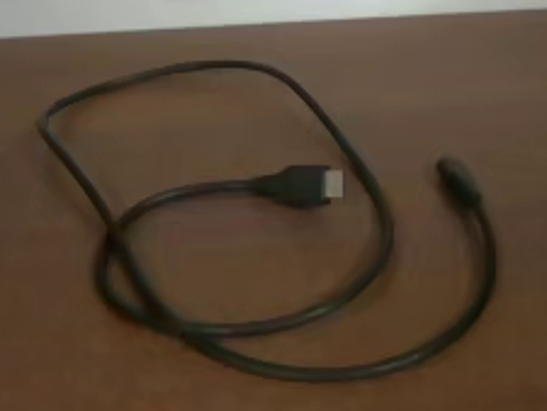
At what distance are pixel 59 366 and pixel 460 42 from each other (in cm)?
37.9

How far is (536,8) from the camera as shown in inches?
24.44

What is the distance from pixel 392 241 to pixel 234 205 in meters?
0.090

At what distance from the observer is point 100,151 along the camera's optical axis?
48.6 centimetres

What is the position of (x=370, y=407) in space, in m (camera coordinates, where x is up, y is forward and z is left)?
(-0.078, 0.317, -0.039)

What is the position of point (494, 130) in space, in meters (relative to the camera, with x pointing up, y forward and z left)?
(0.047, 0.478, -0.137)

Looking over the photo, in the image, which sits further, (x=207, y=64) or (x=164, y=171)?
(x=207, y=64)

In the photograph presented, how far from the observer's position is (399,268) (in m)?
0.381

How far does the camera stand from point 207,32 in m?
0.617

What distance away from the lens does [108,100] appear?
537 mm

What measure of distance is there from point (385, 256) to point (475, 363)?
0.075 m

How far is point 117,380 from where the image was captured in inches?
13.31

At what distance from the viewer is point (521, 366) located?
0.328 meters

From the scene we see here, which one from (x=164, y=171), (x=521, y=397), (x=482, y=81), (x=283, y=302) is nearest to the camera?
(x=521, y=397)

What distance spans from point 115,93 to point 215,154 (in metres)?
0.109

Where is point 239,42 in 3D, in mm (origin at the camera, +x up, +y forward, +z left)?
(125, 602, 26)

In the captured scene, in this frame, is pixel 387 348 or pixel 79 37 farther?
pixel 79 37

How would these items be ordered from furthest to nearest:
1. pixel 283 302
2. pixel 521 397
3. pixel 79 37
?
pixel 79 37
pixel 283 302
pixel 521 397

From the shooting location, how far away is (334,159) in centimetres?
46.2

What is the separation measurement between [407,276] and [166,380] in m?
0.120

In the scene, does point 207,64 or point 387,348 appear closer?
point 387,348

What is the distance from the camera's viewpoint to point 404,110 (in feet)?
1.645

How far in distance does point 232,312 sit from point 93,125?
199mm
